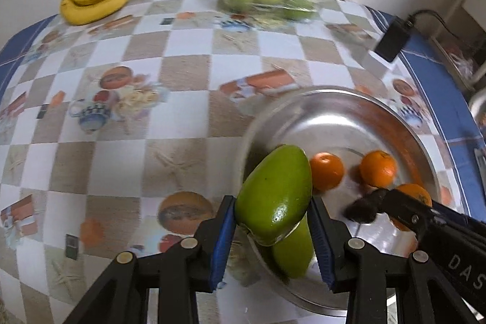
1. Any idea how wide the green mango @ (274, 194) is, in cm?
3.5 cm.
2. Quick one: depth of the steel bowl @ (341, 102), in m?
0.246 m.
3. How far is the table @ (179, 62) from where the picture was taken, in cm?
25.9 cm.
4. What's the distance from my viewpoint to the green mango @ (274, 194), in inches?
4.1 in.
